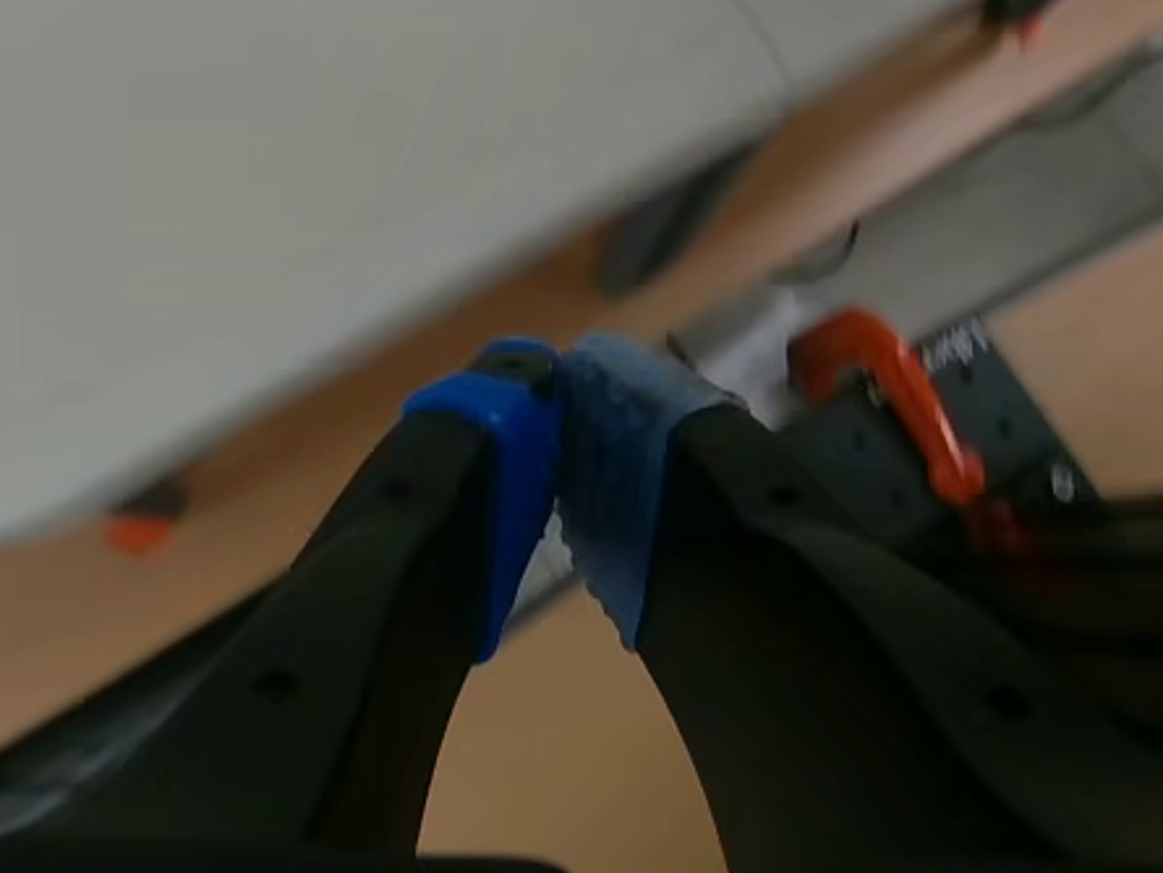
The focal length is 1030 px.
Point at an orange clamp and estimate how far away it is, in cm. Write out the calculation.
Position in the image: (916, 398)
Opposite edges: (814, 327), (980, 493)
Apparent span = √((980 − 814)² + (493 − 327)²) = 235 px
Actual span ≈ 10.5 cm
Distance from the camera = focal length × actual span / apparent span = 1030 × 10.5 / 235 = 46.0 cm
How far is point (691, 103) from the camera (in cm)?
27.2
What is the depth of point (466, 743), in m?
0.437
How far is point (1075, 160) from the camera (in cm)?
54.5
